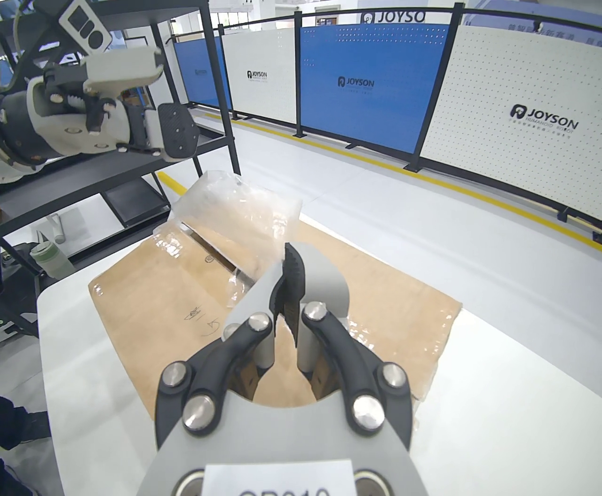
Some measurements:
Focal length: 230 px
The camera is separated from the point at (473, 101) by 1.57 m.
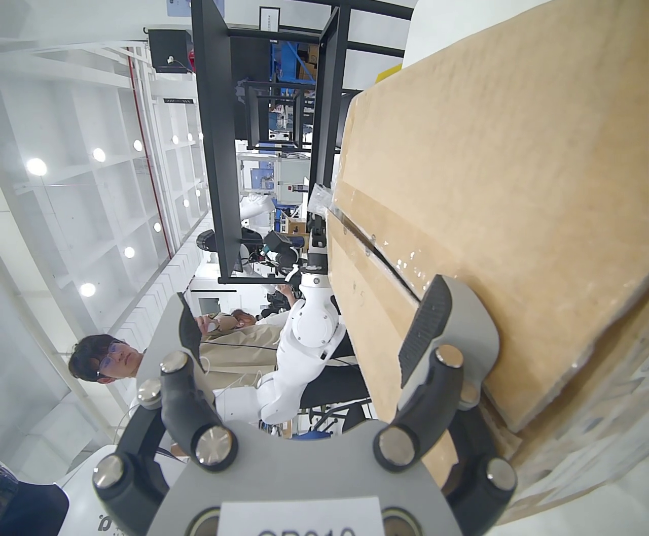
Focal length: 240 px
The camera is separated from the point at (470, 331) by 0.08 m.
